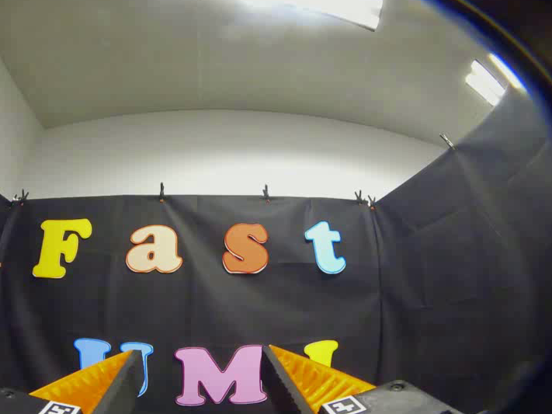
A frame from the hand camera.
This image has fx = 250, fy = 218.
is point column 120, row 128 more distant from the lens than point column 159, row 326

Yes

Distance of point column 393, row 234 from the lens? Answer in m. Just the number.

1.103

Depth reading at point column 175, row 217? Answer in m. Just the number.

0.953

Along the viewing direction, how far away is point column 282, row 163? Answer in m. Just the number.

1.737

